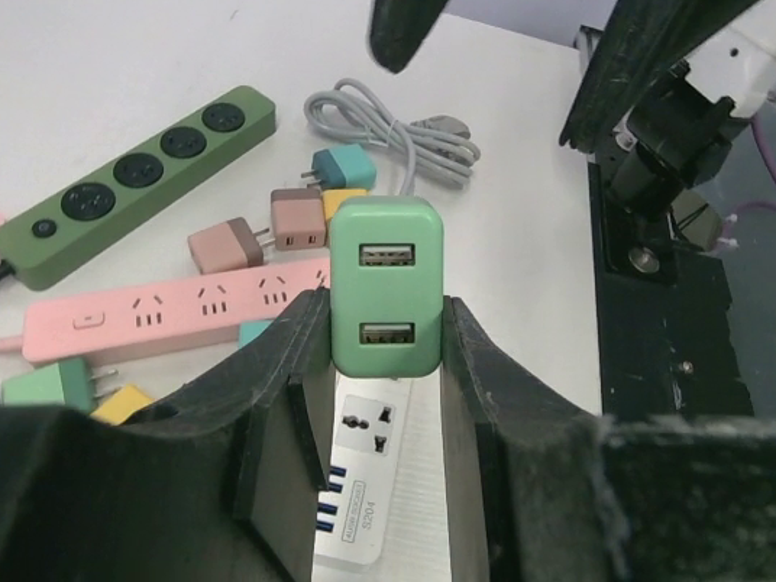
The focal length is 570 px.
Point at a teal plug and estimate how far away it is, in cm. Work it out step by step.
Location: (385, 239)
Edges: (330, 286), (442, 286)
Apparent size = 442 - 330 = 112 px
Real size ≈ 2.5 cm
Distance from the camera = focal length * real size / apparent size = 570 * 2.5 / 112 = 12.7 cm
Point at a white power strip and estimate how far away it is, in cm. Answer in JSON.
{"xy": [343, 539], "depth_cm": 6.6}
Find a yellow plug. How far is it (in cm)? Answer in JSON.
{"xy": [129, 398], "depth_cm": 34.5}
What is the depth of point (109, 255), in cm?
42.8
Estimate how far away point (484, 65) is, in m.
0.67
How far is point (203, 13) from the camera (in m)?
0.63
